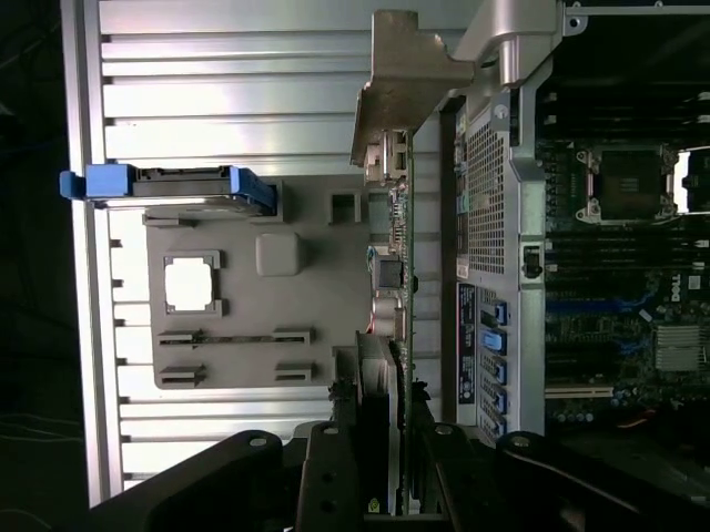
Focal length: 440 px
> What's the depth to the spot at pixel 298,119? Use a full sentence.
The camera's distance to the spot at pixel 298,119 comes out to 16.8 inches.
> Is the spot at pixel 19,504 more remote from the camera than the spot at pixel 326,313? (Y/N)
Y
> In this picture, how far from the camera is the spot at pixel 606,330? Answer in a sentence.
From the viewpoint of this photo, the spot at pixel 606,330 is 16.6 inches away.
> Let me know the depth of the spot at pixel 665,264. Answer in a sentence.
The camera depth at the spot at pixel 665,264 is 16.4 inches.
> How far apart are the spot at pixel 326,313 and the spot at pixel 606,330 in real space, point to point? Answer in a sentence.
The Euclidean distance from the spot at pixel 326,313 to the spot at pixel 606,330 measures 10.8 inches.
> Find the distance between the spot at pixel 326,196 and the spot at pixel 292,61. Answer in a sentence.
A straight line from the spot at pixel 326,196 to the spot at pixel 292,61 would be 5.8 inches long.
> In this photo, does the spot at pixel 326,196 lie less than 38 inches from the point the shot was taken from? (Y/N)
Y
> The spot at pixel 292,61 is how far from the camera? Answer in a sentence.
From the lens, the spot at pixel 292,61 is about 16.7 inches away.
